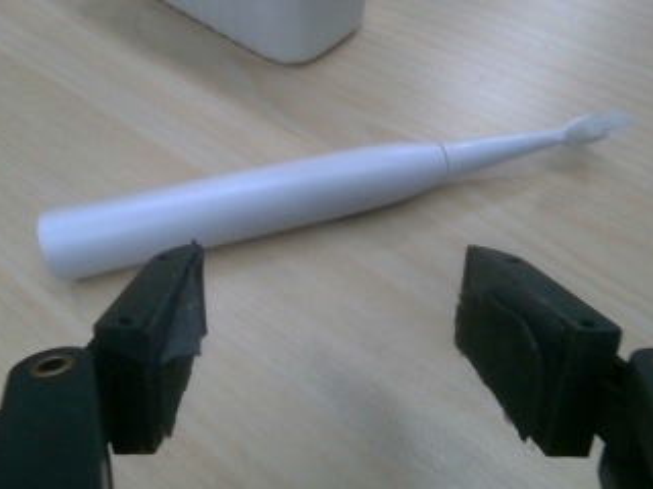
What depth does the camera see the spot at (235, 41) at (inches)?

approximately 9.2in

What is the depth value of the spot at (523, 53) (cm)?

approximately 24.5cm

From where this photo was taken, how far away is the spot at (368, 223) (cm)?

approximately 18.1cm

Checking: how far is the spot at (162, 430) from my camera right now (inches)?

approximately 2.7in

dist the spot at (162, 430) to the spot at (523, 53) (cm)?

approximately 25.6cm

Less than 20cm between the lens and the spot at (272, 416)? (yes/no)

yes

